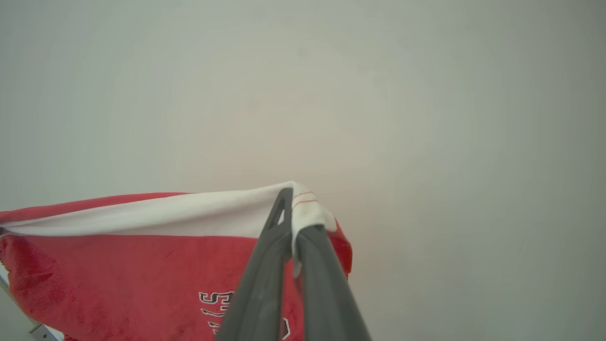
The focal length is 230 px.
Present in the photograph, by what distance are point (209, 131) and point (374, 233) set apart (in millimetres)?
307

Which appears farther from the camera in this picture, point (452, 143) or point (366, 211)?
point (366, 211)

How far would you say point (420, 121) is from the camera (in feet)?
1.000

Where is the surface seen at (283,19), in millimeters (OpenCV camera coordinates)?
(-28, -226, 305)

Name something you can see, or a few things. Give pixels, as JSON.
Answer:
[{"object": "lettering", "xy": [215, 302]}]

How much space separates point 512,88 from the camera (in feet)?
0.796

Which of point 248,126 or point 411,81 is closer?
point 411,81

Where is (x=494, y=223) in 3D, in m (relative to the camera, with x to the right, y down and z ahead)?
(0.208, 0.040, 0.245)

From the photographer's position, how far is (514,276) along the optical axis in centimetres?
25.4

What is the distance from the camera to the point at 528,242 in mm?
238

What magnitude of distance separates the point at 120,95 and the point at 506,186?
553 millimetres

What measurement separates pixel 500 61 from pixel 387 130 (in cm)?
14.6

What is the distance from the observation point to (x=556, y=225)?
0.223 metres

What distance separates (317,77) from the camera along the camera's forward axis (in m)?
0.319

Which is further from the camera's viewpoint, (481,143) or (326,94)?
(326,94)

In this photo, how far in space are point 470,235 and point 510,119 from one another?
13.2 cm

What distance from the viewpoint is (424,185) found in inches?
11.60

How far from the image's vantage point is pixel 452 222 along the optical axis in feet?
0.865
